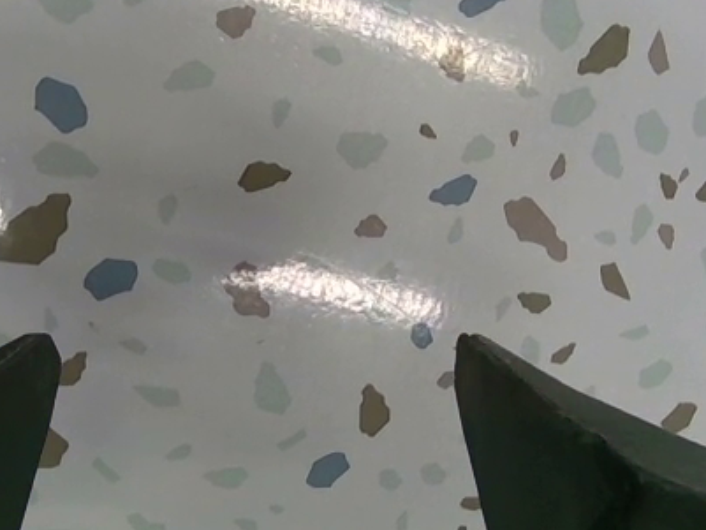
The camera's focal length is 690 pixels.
range to the point at (x=131, y=132):
18.5 centimetres
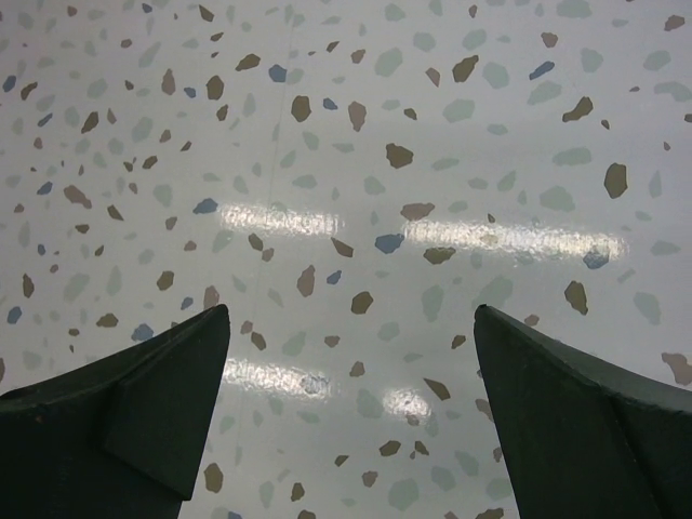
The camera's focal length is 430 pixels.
range to the point at (x=501, y=199):
25.6 centimetres
